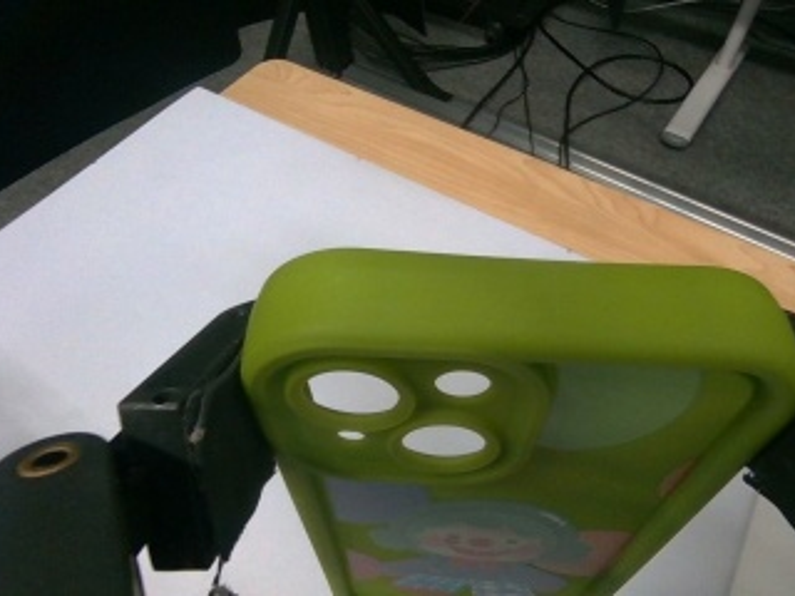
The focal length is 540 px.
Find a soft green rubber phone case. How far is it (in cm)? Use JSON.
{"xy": [565, 391], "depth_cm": 7.3}
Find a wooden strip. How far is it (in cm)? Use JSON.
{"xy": [607, 224], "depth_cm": 45.0}
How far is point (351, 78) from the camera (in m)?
1.552
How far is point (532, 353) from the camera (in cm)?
6.4
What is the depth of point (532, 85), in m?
1.539
